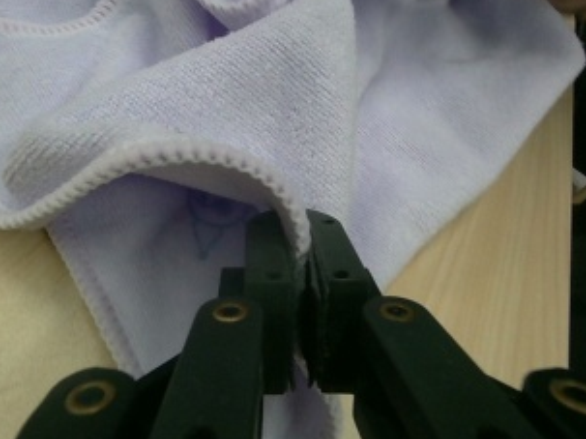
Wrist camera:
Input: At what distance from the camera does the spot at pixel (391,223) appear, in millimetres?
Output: 167
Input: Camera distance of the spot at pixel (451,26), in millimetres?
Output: 244
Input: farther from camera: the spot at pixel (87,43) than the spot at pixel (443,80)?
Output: Nope
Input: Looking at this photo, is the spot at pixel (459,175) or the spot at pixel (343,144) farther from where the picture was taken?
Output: spot at pixel (459,175)
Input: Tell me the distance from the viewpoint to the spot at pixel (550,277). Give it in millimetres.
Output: 197
